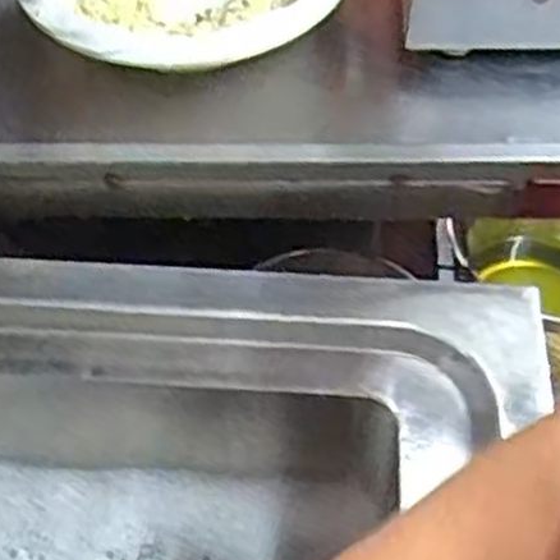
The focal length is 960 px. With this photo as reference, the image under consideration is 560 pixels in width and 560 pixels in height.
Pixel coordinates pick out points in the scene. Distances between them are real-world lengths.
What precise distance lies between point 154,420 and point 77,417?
5.3 cm

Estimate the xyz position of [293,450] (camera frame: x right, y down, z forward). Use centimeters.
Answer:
(0.9, 11.7, 67.1)

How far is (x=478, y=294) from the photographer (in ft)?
2.065

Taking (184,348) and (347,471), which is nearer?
(184,348)

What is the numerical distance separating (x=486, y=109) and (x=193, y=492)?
1.137ft

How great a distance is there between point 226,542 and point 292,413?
0.131m

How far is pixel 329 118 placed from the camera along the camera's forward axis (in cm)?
69.5

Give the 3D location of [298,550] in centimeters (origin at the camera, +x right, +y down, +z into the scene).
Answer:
(1.3, 19.1, 69.5)

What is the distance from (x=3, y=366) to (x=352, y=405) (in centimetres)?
22.2

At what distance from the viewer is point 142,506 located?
0.701 m

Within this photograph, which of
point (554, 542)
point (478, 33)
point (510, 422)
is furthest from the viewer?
point (478, 33)

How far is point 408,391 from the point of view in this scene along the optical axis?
594mm

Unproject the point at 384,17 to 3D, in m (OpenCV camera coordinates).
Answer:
(0.074, -0.187, 0.677)

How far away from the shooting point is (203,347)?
0.611 m

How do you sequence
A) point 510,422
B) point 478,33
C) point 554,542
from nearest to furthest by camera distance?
point 554,542, point 510,422, point 478,33

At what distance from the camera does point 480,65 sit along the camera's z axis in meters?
0.671

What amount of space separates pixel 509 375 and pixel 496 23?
237 mm

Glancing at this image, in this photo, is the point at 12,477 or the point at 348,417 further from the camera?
the point at 12,477

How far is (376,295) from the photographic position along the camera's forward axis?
631 mm

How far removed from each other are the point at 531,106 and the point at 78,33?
0.320m

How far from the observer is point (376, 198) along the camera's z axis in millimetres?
630

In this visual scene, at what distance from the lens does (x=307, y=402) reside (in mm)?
605
